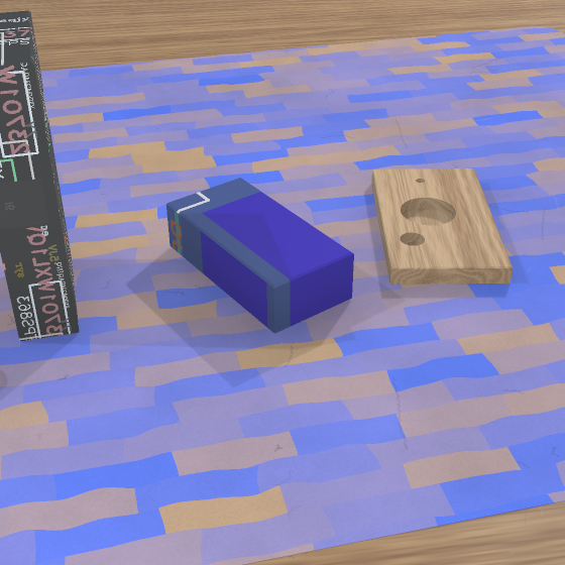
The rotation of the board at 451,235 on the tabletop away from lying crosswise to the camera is 90 degrees.
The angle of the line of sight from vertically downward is 55 degrees.
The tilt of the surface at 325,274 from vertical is 0 degrees.
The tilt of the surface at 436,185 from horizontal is 0 degrees.
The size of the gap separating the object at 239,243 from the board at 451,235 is 0.8 inches.
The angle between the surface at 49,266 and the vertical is 0 degrees.
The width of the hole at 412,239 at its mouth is 0.4 inches.
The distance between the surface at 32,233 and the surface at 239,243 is 3.3 inches.
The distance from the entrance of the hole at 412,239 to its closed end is 0.2 inches.
